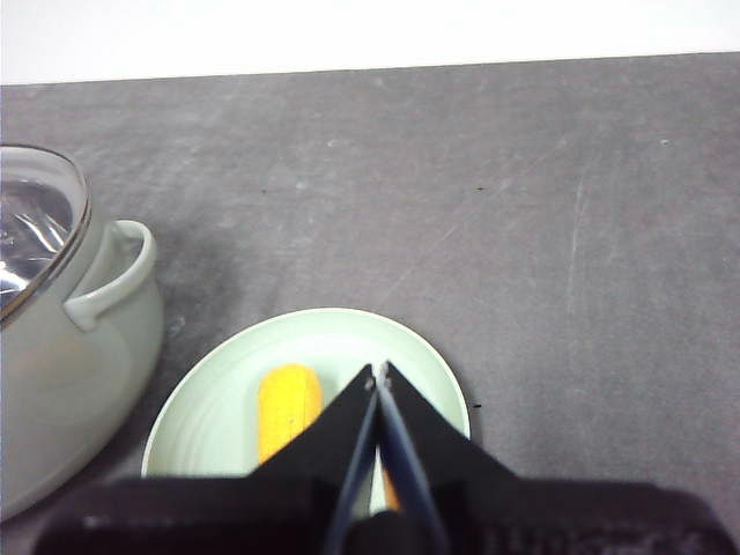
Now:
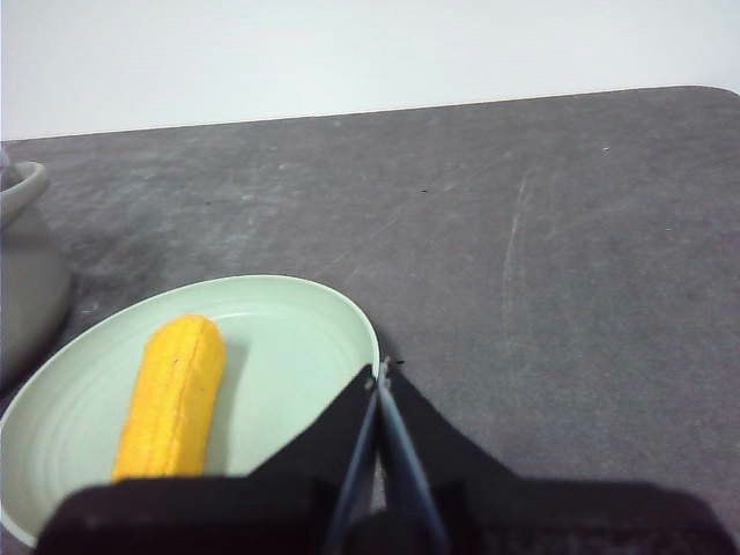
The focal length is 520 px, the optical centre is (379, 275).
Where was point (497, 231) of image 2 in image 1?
[558, 250]
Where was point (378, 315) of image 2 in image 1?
[452, 350]
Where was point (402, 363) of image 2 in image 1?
[479, 407]
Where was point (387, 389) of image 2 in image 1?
on the gripper
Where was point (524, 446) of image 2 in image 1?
hidden
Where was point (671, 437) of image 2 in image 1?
[718, 500]
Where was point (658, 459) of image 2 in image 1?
hidden
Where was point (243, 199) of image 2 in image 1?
[298, 188]
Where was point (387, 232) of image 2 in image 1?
[449, 244]
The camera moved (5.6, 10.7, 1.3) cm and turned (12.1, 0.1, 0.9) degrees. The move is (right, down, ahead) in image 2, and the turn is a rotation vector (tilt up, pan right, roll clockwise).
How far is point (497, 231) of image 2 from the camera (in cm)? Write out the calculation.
Same point in image 1: (558, 250)
Lens distortion: small
With the camera's turn undone = (558, 250) rotated by (-12.1, -0.1, -0.9) degrees = (560, 358)
Parallax in y = 358 − 231 = 127 px
Pixels from centre = 358 − 275 = 83 px
Depth = (focal length × move down − pixels from centre × move ahead) ÷ parallax = (520 × 10.7 − 83 × 1.3) ÷ 127 = (5564 − 107.9) ÷ 127 = 5456.1 ÷ 127 = 43.0 cm
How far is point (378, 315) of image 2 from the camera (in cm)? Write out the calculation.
Same point in image 1: (452, 350)
Lens distortion: small
With the camera's turn undone = (452, 350) rotated by (-12.1, -0.1, -0.9) degrees = (457, 466)
Parallax in y = 466 − 315 = 151 px
Pixels from centre = 466 − 275 = 191 px
Depth = (focal length × move down − pixels from centre × move ahead) ÷ parallax = (520 × 10.7 − 191 × 1.3) ÷ 151 = (5564 − 248.3) ÷ 151 = 5315.7 ÷ 151 = 35.2 cm
